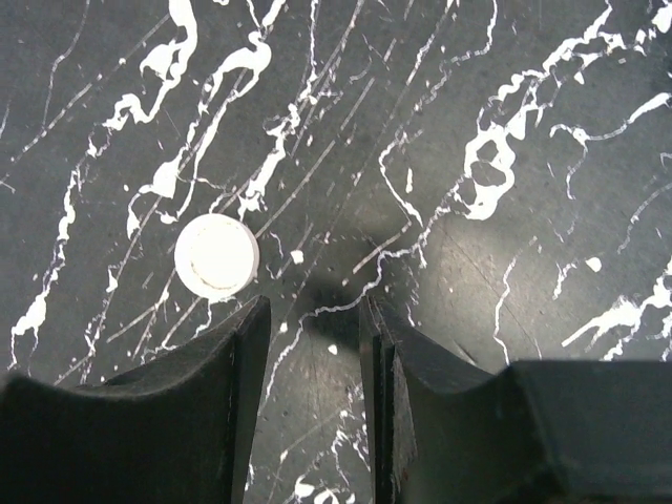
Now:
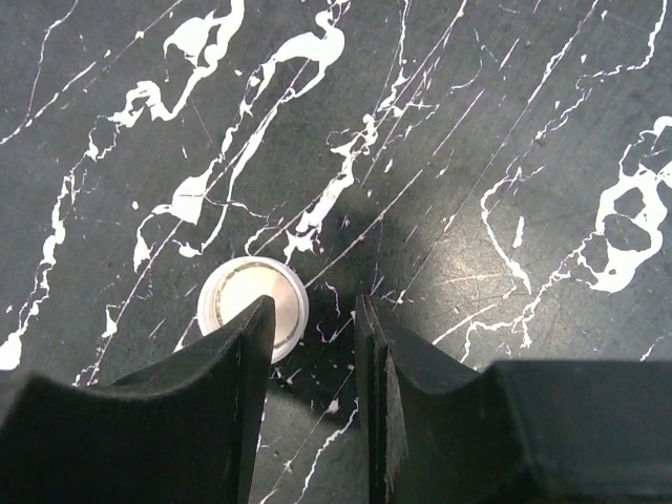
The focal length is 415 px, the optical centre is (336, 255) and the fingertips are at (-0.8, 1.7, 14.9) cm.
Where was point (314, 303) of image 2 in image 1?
[263, 249]
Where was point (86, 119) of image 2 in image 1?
[86, 126]
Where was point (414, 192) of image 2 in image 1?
[330, 158]
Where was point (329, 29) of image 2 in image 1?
[259, 45]
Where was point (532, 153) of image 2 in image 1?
[413, 121]
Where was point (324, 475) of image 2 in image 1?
[283, 385]
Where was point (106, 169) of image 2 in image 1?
[103, 163]
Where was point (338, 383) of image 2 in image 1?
[286, 309]
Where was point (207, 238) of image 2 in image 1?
[180, 207]
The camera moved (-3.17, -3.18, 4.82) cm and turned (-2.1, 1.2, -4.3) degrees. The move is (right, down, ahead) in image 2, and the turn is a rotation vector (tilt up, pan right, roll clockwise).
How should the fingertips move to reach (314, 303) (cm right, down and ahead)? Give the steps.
In image 1: (263, 249)
Lens distortion: small
With the camera's turn undone = (263, 249) rotated by (2.1, -1.2, 4.3) degrees = (255, 228)
Shift in y = 228 − 303 = -75 px
Pixels from centre = 228 − 255 = -27 px
Depth = (focal length × move down − pixels from centre × move ahead) / shift = (415 × (-3.18) − (-27) × 4.82) / (-75) = (-1319.7 − (-130.14)) / (-75) = -1189.56 / (-75) = 15.9 cm
Right of the camera = (x − centre x) × depth / focal length = (314 − 336) × 15.9 / 415 = -0.8 cm
Down from the camera = (y − centre y) × depth / focal length = (303 − 255) × 15.9 / 415 = 1.8 cm
From the fingertips = (right, down, depth) − fingertips = (-0.8, 1.8, 15.9) − (-0.8, 1.7, 14.9) = (0.0, 0.1, 1.0) cm
Between the fingers? yes
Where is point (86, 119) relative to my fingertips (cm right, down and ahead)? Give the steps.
In image 1: (86, 126)
Lens distortion: small
With the camera's turn undone = (86, 126) rotated by (2.1, -1.2, 4.3) degrees = (82, 88)
Shift in y = 88 − 119 = -31 px
Pixels from centre = 88 − 255 = -167 px
Depth = (focal length × move down − pixels from centre × move ahead) / shift = (415 × (-3.18) − (-167) × 4.82) / (-31) = (-1319.7 − (-804.94)) / (-31) = -514.76 / (-31) = 16.6 cm
Right of the camera ≈ -10.2 cm
Down from the camera ≈ -5.6 cm
From the fingertips = (right, down, depth) − fingertips = (-10.2, -5.6, 16.6) − (-0.8, 1.7, 14.9) = (-9.4, -7.3, 1.7) cm
Between the fingers? no
